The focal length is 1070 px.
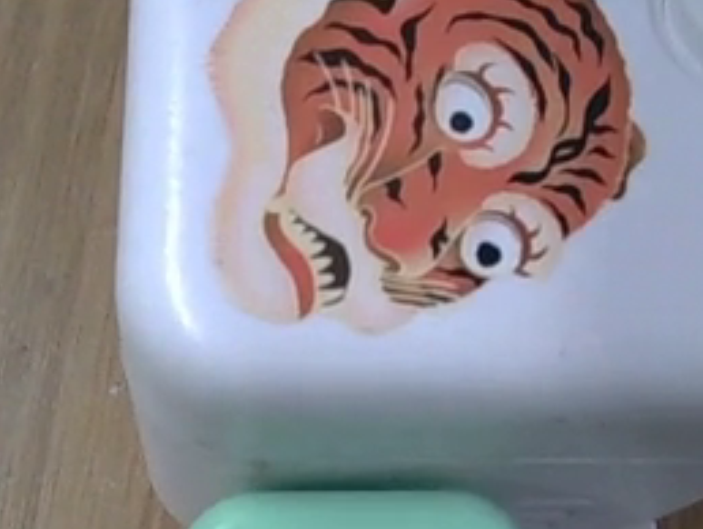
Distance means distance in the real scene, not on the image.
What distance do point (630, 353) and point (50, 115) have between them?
0.130m

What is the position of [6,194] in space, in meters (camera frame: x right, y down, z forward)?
(-0.054, -0.011, 0.168)

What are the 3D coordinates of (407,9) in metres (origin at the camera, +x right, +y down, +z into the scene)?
(0.004, -0.017, 0.073)

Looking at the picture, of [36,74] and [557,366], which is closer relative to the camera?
[557,366]

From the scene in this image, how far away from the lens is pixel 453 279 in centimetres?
6.6

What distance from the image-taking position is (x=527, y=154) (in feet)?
0.228

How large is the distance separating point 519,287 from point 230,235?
0.018m

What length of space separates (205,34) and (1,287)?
10.3 centimetres

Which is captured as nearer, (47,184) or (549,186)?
(549,186)

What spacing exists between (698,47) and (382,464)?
0.120 feet

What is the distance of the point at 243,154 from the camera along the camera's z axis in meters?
0.067

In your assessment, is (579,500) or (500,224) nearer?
(500,224)

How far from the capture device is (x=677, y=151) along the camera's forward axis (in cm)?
7.1

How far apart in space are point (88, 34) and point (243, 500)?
12.4cm

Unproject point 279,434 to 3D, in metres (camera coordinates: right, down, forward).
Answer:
(-0.005, 0.011, 0.069)

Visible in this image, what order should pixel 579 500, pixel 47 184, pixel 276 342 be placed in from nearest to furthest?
pixel 276 342 → pixel 579 500 → pixel 47 184

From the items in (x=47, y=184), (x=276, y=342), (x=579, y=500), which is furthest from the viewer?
(x=47, y=184)

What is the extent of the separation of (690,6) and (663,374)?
26 mm

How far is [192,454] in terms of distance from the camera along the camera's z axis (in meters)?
0.077

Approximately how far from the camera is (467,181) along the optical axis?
2.69 inches

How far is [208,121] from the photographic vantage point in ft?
0.223

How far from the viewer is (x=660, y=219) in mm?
69

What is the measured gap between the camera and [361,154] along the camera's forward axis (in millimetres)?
68
